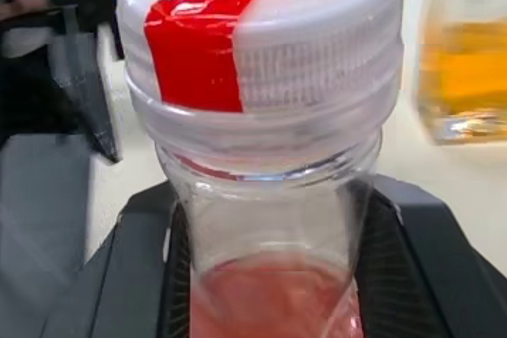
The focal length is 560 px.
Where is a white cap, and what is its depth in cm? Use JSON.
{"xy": [317, 37], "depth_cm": 6.2}
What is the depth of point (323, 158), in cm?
7.1
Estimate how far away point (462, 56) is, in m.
0.347
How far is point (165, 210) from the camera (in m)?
0.081
